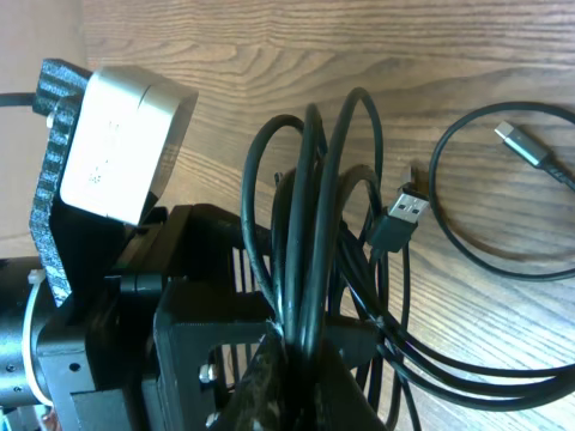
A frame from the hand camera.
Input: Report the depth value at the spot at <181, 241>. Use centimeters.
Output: 16.5
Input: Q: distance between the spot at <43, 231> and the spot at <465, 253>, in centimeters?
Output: 22.1
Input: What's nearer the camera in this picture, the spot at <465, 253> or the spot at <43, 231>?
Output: spot at <43, 231>
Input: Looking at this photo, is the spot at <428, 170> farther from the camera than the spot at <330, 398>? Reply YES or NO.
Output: YES
